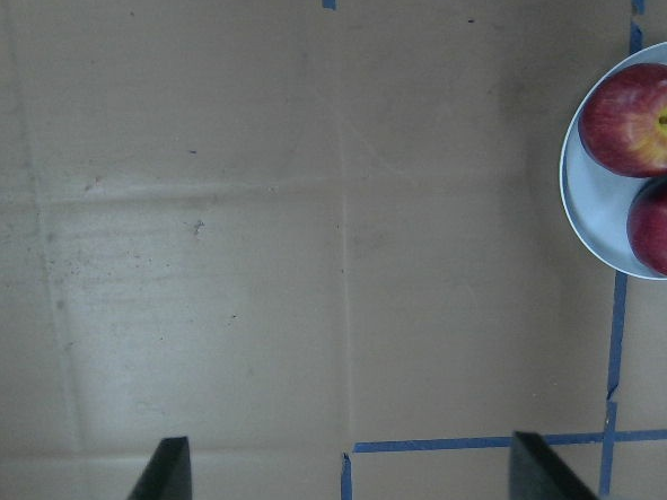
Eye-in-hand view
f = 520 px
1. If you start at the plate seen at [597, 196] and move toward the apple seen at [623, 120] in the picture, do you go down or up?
Up.
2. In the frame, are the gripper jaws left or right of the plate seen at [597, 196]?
Left.
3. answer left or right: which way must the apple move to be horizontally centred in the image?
Left.
